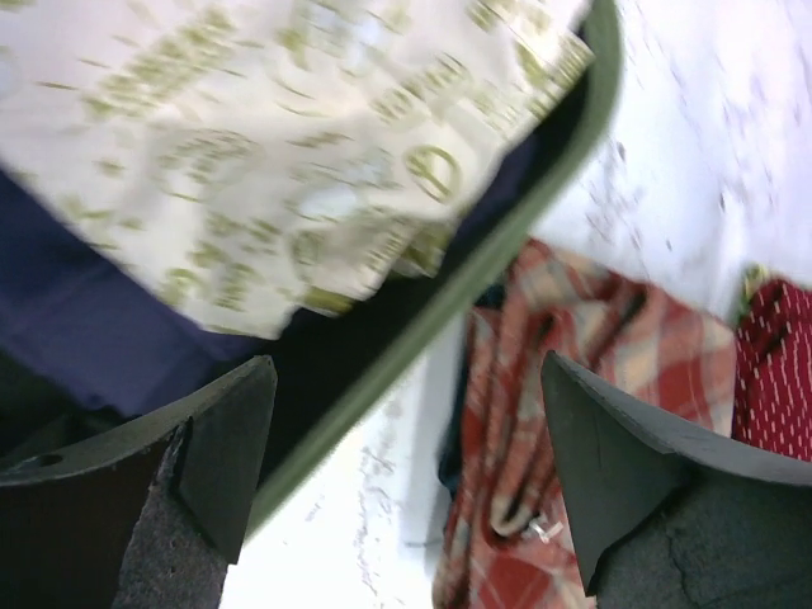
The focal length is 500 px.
In this gripper-camera view, which is closer to the fingertips: the plaid cloth at [664, 352] or the navy garment at [80, 324]?
The navy garment

If the navy garment at [80, 324] stays put, which way does the cream printed cloth at [255, 152] go to reach it, right or left?
Left

To place the plaid cloth at [664, 352] at the cream printed cloth at [255, 152], would a person move it down or up in the picture?
Up

hey, quick one: if someone slid the cream printed cloth at [255, 152] over to the plaid cloth at [664, 352], would it be getting closer to the camera or farther from it?
Farther

